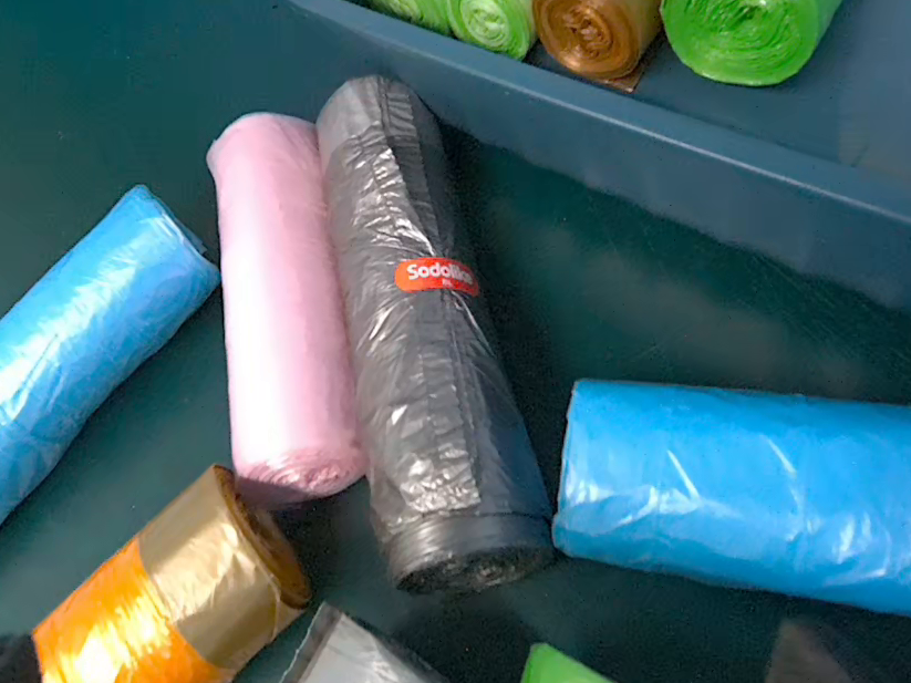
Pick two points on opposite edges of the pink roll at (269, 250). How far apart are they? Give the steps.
Physical size ≈ 13.3 cm
Edges: (250, 115), (305, 500)
Size in pixels = √((305 − 250)² + (500 − 115)²) = 389 px
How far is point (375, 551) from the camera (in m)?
0.228
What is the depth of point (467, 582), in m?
0.205
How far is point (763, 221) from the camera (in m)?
0.199
